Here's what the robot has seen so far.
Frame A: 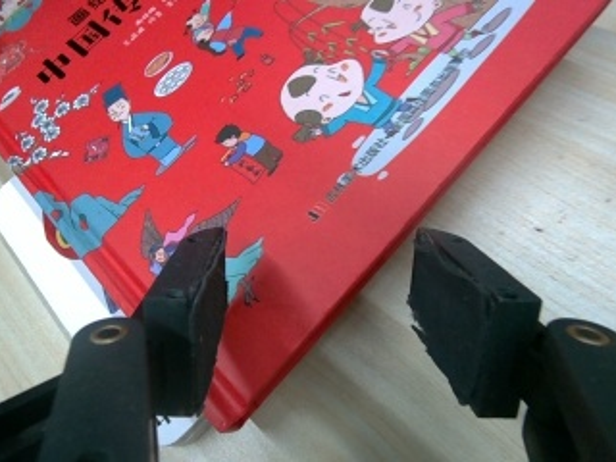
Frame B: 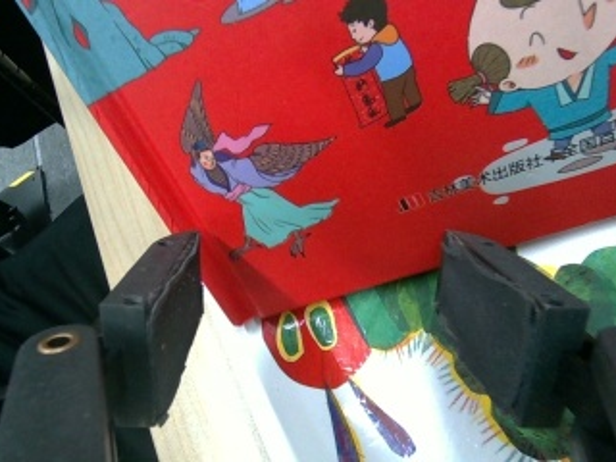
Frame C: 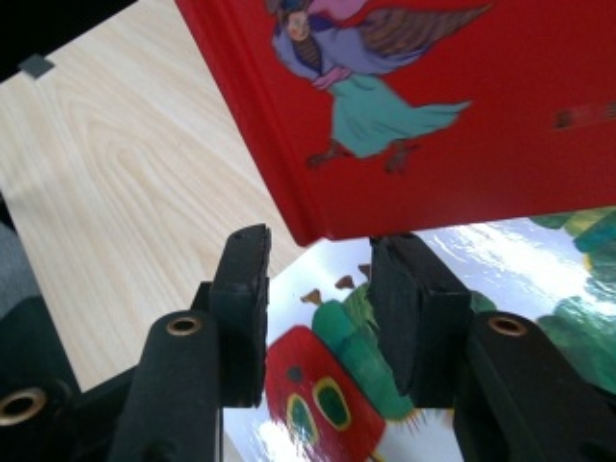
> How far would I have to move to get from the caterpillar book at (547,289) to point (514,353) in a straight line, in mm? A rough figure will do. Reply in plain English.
About 67 millimeters apart.
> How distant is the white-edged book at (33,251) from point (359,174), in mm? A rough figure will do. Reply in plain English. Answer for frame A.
Roughly 122 millimeters in a straight line.
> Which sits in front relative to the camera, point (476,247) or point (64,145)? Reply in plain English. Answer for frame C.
Point (476,247) is closer to the camera.
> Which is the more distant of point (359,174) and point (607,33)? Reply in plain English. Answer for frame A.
Farther: point (607,33)
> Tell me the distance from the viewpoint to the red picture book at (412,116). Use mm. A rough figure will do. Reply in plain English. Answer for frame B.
Around 97 millimeters.
